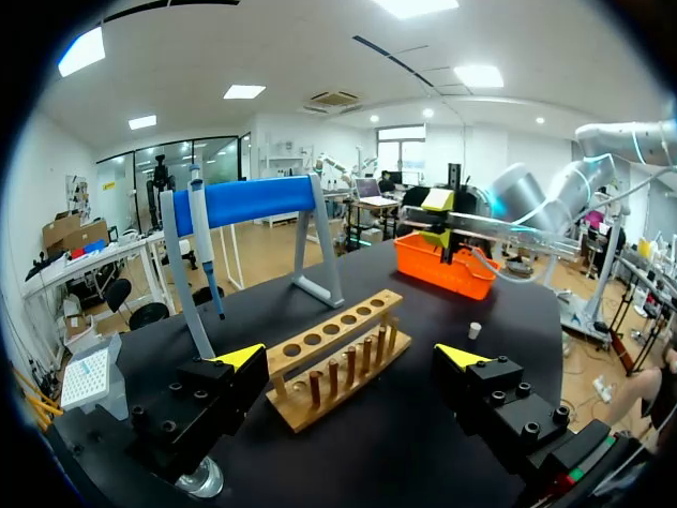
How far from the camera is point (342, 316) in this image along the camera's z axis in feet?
0.99

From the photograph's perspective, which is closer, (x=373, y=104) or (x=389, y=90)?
(x=389, y=90)

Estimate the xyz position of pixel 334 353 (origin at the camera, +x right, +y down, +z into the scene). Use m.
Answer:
(-0.007, 0.160, 0.345)

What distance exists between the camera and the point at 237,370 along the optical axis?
0.08 metres

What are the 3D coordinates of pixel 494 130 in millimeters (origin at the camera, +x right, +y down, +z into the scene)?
(3274, -2723, 3488)

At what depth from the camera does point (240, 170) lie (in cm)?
538.8

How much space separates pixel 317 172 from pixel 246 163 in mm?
3266

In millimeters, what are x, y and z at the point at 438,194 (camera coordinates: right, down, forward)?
(102, -62, 212)

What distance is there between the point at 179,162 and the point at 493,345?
6.21 metres

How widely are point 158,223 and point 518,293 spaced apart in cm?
344.5

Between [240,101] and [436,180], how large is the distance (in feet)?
15.54

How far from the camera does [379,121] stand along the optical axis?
510.8 centimetres

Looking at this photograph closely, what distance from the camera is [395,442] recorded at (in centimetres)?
19.1

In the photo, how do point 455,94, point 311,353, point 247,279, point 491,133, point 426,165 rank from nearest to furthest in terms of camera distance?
point 311,353, point 247,279, point 455,94, point 491,133, point 426,165

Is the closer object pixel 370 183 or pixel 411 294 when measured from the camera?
pixel 411 294

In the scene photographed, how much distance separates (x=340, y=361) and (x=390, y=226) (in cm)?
287.7

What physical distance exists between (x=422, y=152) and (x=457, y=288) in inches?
224.92

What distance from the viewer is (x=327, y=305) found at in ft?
1.58

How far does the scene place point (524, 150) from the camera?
318.1cm

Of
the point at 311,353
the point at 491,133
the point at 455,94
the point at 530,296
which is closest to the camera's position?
the point at 311,353

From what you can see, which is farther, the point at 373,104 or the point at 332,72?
the point at 373,104

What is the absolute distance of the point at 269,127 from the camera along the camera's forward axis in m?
4.24

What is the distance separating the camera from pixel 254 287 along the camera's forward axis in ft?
1.82
